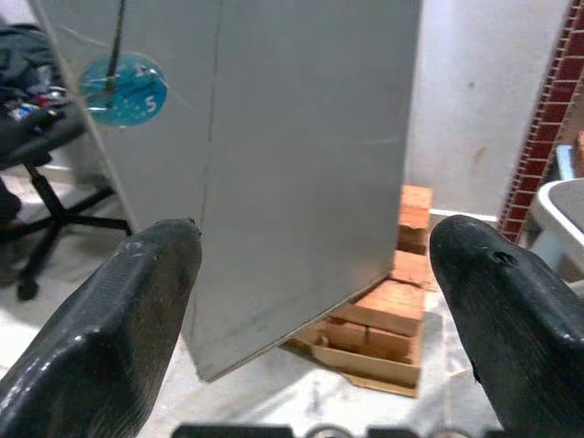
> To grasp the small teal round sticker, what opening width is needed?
~2.9 inches.
